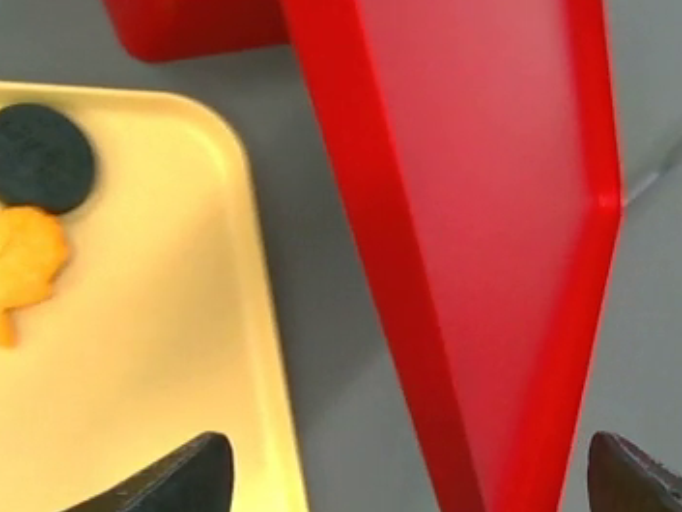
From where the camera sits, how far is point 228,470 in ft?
0.48

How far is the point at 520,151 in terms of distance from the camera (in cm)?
24.7

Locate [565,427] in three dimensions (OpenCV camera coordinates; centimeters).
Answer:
(8.0, 6.1, 25.8)

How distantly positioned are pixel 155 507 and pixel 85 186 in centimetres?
24.9

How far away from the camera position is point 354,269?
1.273 feet

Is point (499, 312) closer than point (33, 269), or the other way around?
point (499, 312)

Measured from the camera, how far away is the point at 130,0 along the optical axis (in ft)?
1.14

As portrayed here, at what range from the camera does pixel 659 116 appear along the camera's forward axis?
531 mm

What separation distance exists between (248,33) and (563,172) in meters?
0.17

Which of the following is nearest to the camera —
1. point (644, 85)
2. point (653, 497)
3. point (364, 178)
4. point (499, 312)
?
point (653, 497)

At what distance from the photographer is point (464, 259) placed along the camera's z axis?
0.632 ft

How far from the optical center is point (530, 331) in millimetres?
256

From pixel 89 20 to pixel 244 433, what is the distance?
7.87 inches

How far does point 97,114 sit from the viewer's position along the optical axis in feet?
1.16

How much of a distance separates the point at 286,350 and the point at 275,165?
94mm

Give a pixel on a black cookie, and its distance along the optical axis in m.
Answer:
(35,157), 0.327 m

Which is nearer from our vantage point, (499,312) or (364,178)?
(364,178)

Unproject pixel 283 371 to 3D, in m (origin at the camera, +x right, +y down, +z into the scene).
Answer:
(-0.026, 0.053, 0.343)
